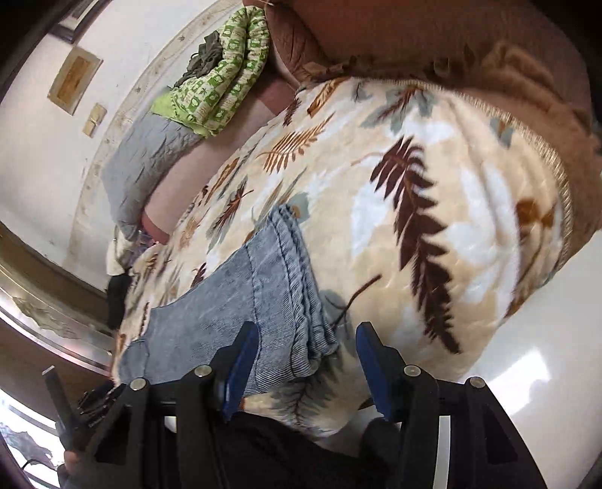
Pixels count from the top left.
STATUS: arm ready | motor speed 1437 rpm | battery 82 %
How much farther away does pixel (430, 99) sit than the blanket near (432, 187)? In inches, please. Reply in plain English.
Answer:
The depth of pixel (430, 99) exceeds that of the blanket near (432, 187) by 1.2 inches.
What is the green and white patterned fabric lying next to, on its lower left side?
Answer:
It is next to a grey cushion-like bundle.
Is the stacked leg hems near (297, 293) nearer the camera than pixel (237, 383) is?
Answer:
no
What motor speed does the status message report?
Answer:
The reported motor speed is 1437 rpm.
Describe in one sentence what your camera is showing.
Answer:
A two-fingered black gripper is in front of a folded pair of grey-blue trousers lying on a leaf-patterned blanket, with cushions and other fabrics behind.
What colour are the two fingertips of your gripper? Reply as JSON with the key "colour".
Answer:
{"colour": "dark blue"}
